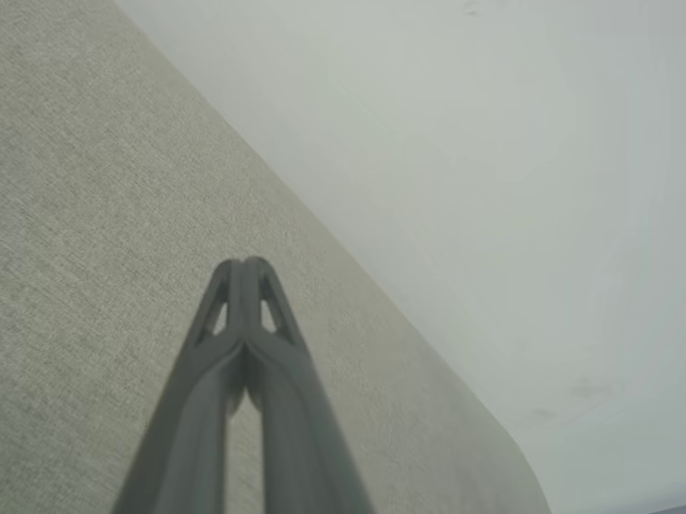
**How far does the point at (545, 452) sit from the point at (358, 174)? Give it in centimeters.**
78.5 centimeters

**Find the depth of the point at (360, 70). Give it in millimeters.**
593 millimeters

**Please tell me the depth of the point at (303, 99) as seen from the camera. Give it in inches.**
24.2 inches

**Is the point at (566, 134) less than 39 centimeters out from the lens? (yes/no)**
No

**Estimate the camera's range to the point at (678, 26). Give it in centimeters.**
57.2 centimeters

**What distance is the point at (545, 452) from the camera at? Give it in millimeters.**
1078 millimeters

